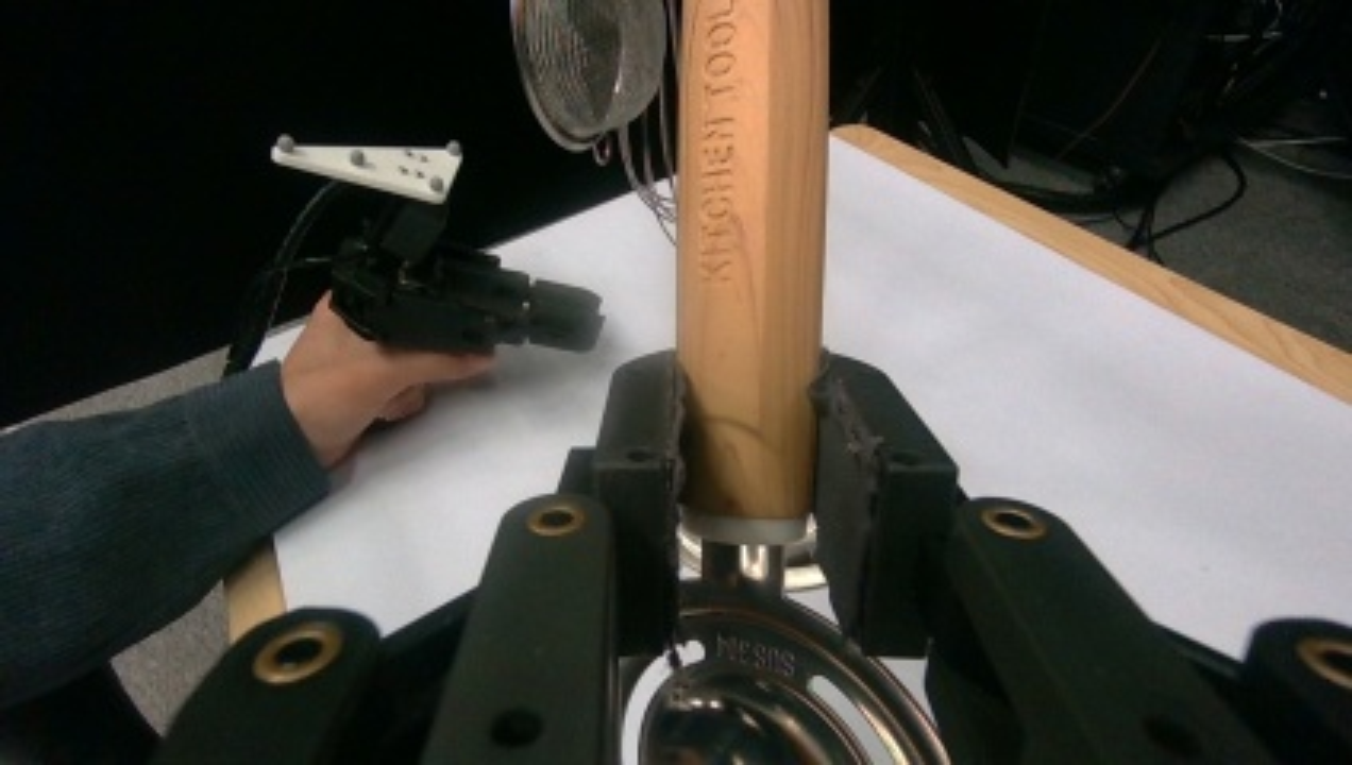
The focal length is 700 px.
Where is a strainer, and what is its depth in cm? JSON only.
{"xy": [585, 106], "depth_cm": 21.6}
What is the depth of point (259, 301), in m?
0.369
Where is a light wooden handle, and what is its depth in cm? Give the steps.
Location: (754, 39)
Edge pixels: (681, 269), (821, 271)
Size in pixels = √((821 − 681)² + (271 − 269)²) = 140 px
True size ≈ 2.0 cm
Distance = focal length × true size ÷ size in pixels = 700 × 2.0 ÷ 140 = 10.0 cm
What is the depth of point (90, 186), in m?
1.028
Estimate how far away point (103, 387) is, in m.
1.211
